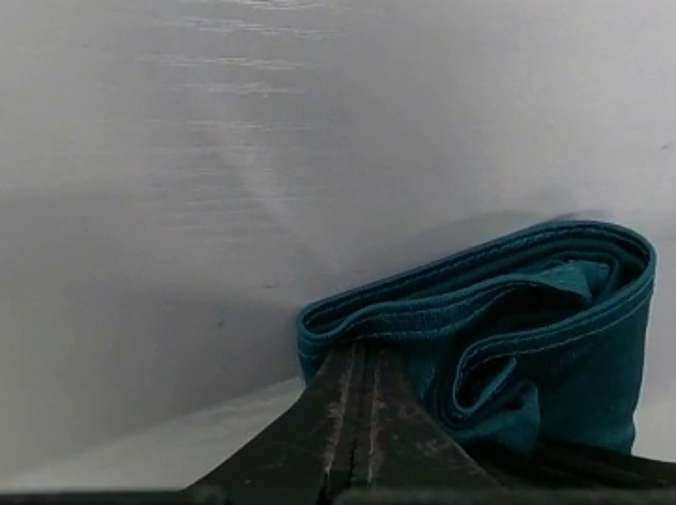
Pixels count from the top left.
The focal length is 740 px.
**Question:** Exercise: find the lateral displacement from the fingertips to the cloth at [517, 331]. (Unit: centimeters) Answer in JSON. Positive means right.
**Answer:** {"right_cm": 3.1}

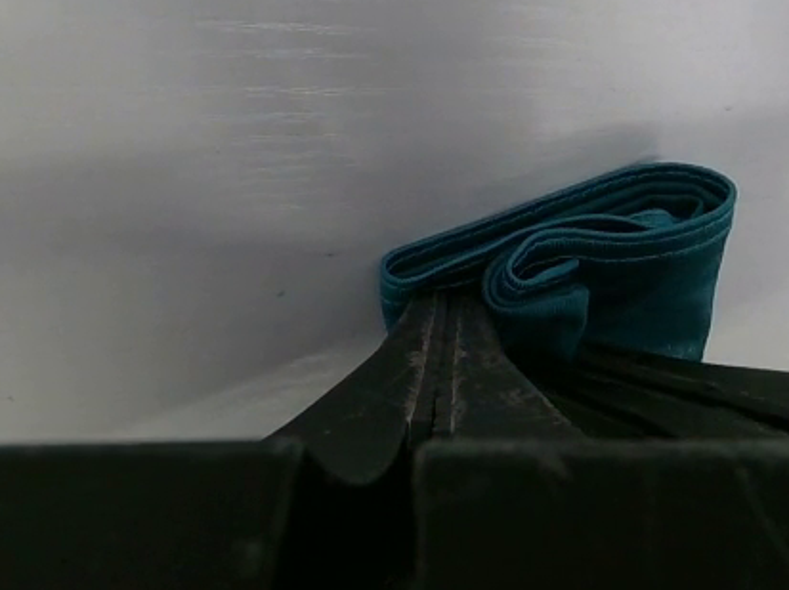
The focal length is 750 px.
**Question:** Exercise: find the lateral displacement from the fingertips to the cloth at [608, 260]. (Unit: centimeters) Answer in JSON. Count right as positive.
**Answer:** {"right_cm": 3.1}

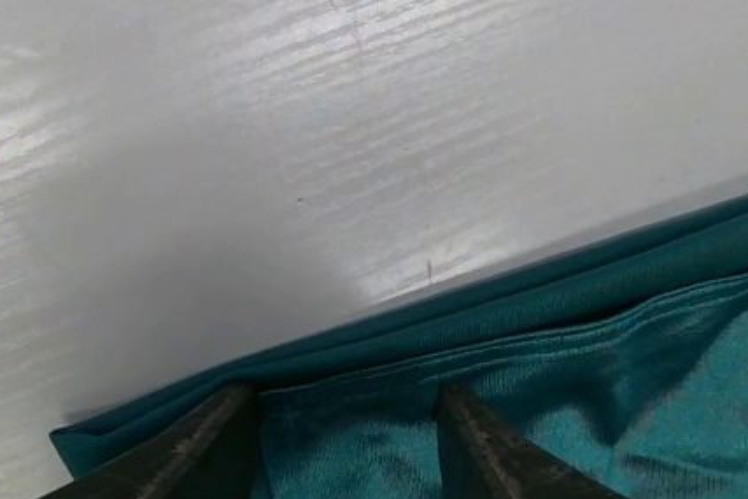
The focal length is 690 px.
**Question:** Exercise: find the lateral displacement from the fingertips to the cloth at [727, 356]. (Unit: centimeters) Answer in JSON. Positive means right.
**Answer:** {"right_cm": 10.4}

